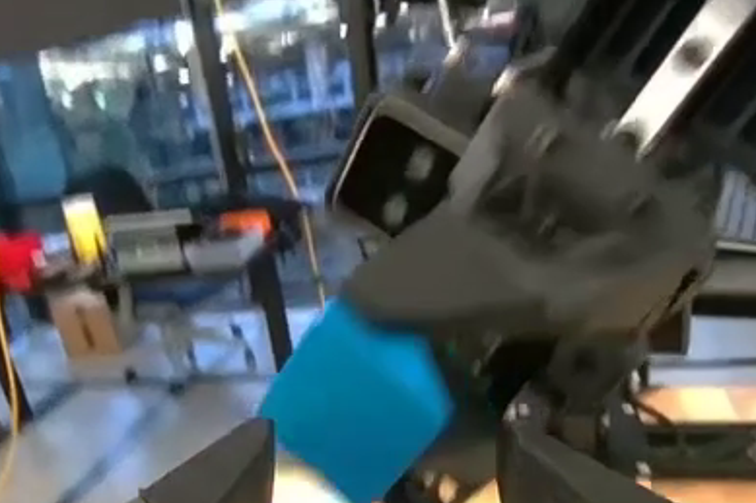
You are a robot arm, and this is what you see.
The span of the blue block at x=356, y=404 from edge to edge is 3.0 centimeters.
